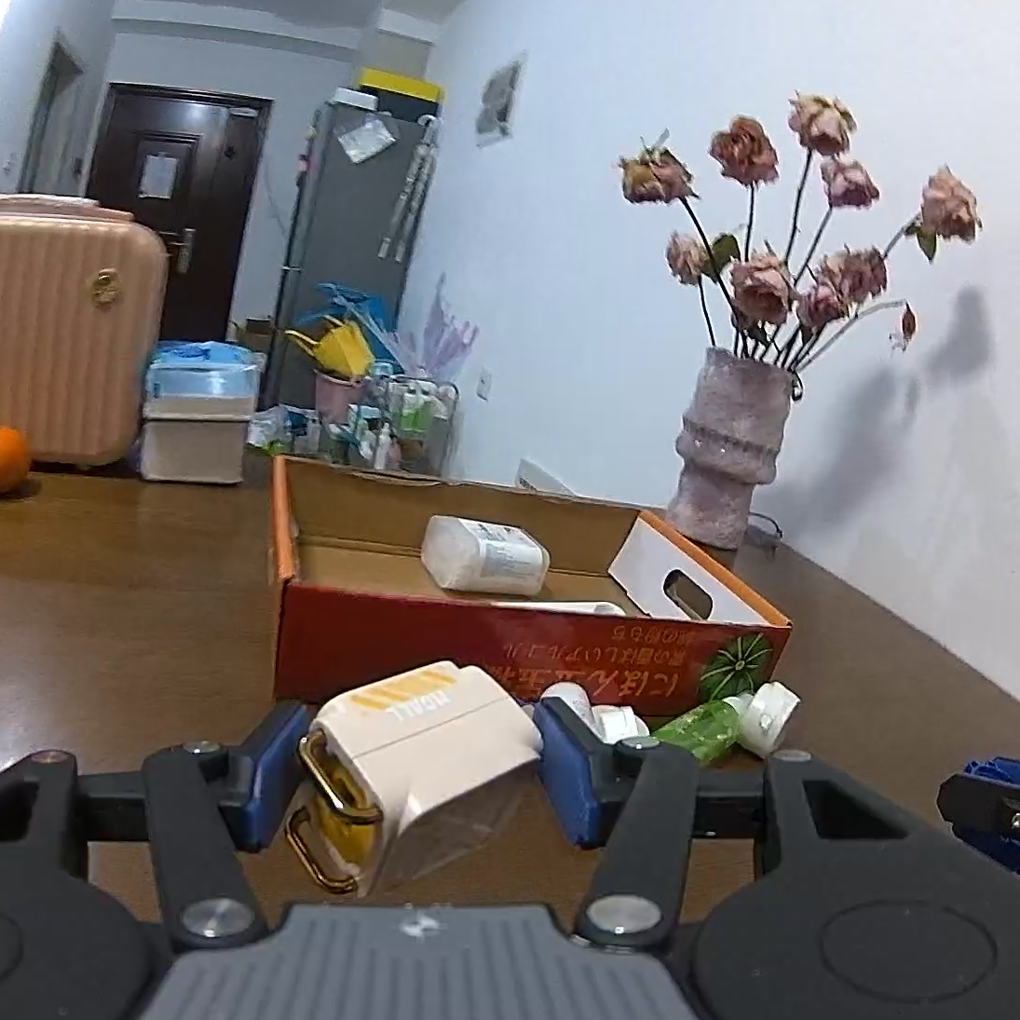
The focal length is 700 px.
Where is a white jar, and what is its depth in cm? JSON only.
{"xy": [484, 554], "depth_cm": 51.2}
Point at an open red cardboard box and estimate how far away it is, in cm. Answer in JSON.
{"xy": [520, 647], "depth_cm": 36.7}
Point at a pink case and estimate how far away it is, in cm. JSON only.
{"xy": [11, 342], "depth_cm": 52.2}
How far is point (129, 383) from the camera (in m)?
0.577
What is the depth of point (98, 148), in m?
3.786
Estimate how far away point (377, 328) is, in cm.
264.0
